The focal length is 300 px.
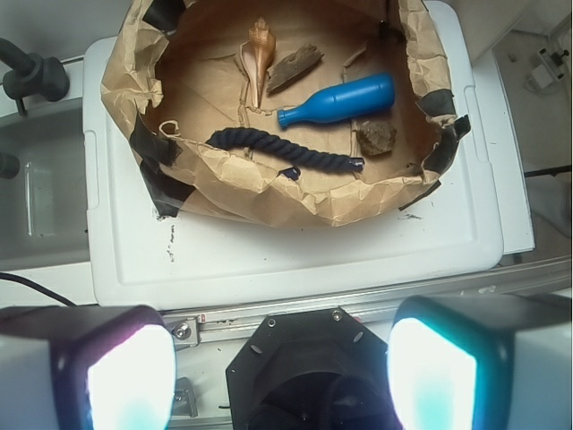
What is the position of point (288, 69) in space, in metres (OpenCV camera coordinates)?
(0.017, -0.151, 0.293)

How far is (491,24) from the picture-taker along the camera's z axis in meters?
0.258

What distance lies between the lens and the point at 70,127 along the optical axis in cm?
33.1

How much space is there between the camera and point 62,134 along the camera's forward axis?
0.331 metres

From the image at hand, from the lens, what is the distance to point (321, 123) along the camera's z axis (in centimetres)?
30.3

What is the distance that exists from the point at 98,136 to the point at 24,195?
0.125 meters

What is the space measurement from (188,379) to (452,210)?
313 millimetres

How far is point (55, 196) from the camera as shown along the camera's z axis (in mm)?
325

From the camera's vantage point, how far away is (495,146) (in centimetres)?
30.1

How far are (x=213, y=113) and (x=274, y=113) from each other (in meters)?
0.064

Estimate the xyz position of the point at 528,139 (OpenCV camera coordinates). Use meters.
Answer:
(0.291, -0.091, 0.309)

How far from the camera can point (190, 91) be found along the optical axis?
30.9 centimetres

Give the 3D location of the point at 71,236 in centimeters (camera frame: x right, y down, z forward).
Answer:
(-22.5, 2.0, 32.0)

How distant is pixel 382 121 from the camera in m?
0.293

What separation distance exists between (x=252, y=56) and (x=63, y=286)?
1.052 ft

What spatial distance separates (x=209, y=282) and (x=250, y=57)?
232mm

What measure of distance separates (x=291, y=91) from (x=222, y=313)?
23.6cm

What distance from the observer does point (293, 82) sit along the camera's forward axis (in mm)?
307
